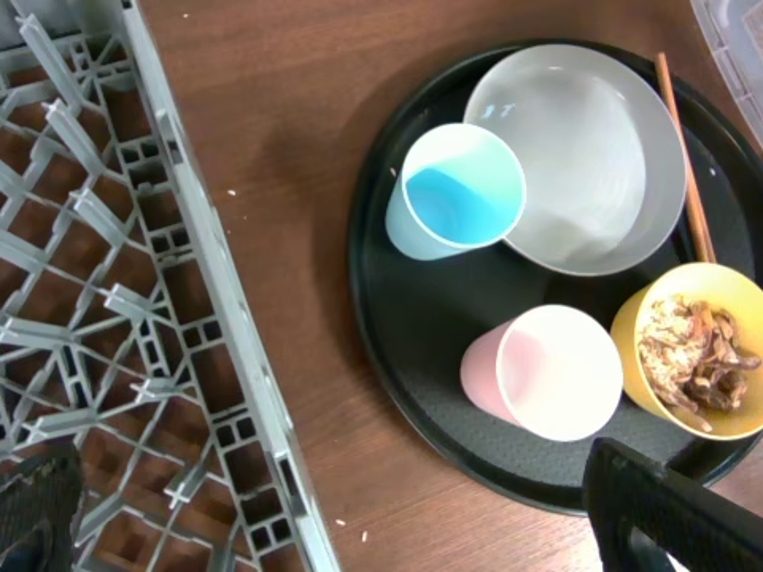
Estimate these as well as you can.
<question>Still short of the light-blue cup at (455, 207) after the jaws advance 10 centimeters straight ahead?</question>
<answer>Yes</answer>
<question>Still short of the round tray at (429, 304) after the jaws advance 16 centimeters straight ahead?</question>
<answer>Yes</answer>
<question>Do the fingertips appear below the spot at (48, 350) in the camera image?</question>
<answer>Yes.</answer>
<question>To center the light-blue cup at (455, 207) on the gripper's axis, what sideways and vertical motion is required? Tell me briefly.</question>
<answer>Shift 8.2 centimeters to the right and 3.7 centimeters down.</answer>
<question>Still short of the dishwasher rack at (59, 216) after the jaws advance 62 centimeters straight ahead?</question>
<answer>No</answer>
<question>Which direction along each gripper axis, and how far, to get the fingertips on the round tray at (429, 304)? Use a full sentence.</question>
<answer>You'd move 6.7 centimeters to the right, 10.6 centimeters down and 26.4 centimeters forward.</answer>
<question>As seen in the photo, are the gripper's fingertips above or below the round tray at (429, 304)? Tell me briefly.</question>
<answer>The gripper's fingertips appear below the round tray at (429, 304) in the photo.</answer>
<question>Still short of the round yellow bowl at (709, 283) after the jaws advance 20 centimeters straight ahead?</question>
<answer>Yes</answer>
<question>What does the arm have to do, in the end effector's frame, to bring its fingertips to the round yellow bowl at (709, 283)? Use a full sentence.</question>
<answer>It's 27.3 centimeters to the right, 9.0 centimeters down and 26.8 centimeters forward in the gripper's frame.</answer>
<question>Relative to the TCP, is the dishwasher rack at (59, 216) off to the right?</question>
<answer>No</answer>
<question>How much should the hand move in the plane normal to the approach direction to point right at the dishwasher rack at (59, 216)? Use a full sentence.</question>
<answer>The gripper should go 18.4 centimeters to the left and 3.5 centimeters down.</answer>
